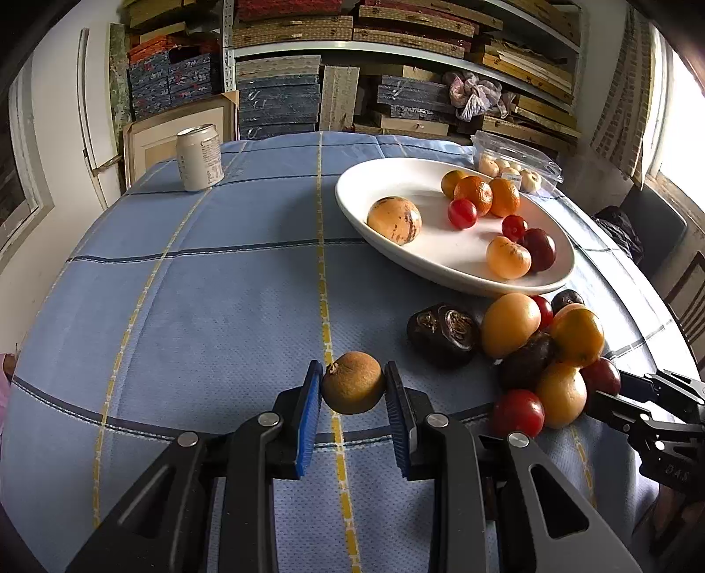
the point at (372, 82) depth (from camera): 101.8 cm
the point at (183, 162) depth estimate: 27.5 cm
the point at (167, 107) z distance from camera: 86.2 cm
